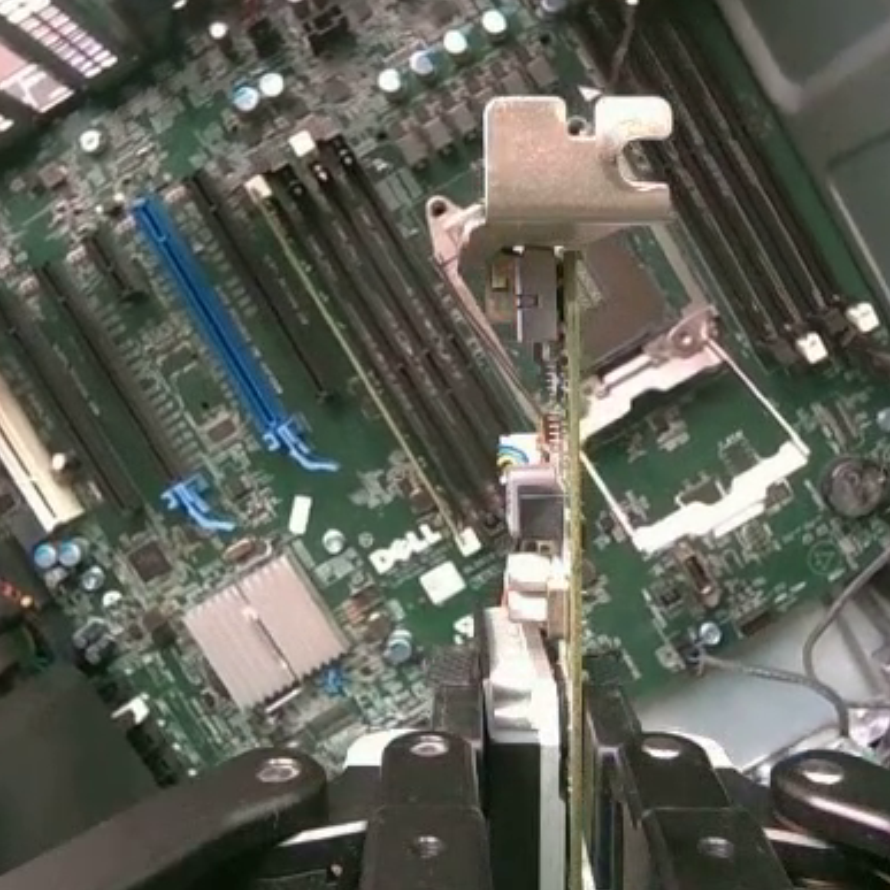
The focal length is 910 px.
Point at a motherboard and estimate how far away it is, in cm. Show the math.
Location: (217, 376)
Edges: (32, 558), (790, 152)
Apparent size = √((790 - 32)² + (558 - 152)²) = 860 px
Actual size ≈ 30.5 cm
Depth = focal length · actual size / apparent size = 910 · 30.5 / 860 = 32.3 cm
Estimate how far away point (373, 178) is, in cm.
31.8
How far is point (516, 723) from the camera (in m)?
0.128
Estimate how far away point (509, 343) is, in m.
0.321
